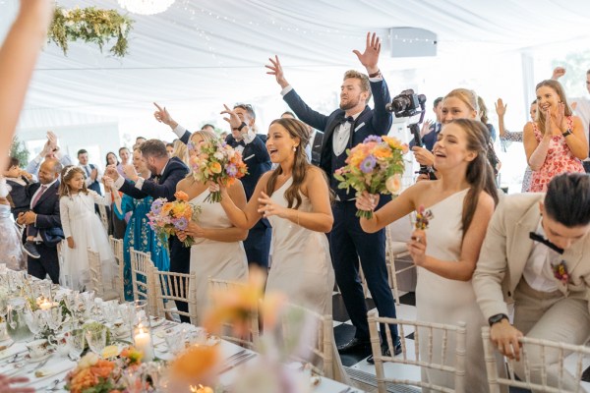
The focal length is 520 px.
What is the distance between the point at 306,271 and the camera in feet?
9.09

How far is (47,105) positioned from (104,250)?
807 centimetres

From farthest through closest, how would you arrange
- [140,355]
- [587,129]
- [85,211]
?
[85,211]
[587,129]
[140,355]

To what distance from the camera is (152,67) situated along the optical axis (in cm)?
866

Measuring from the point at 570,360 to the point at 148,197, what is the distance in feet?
10.9

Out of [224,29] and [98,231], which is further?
[224,29]

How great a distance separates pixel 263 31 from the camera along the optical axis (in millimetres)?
6879

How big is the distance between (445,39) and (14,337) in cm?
639

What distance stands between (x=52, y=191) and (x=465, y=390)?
452 centimetres

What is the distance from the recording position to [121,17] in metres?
4.73

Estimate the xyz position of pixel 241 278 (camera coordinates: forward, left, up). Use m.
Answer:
(3.24, 0.33, -0.51)

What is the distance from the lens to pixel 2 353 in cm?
214

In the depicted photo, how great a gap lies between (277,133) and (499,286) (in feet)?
4.76

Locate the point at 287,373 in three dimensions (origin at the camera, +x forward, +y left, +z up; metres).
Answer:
(0.58, 0.01, -0.20)

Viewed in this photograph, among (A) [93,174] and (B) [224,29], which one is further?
(A) [93,174]

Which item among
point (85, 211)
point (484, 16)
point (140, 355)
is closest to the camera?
point (140, 355)

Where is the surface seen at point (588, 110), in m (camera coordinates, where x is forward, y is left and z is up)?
(4.93, -2.76, 0.81)

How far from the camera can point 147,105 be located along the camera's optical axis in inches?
481

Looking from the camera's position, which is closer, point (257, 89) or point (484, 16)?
point (484, 16)

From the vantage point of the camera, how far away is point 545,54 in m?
7.89

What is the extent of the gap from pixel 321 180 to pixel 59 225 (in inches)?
138

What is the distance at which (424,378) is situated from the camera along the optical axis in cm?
209

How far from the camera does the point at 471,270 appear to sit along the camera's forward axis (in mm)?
2105
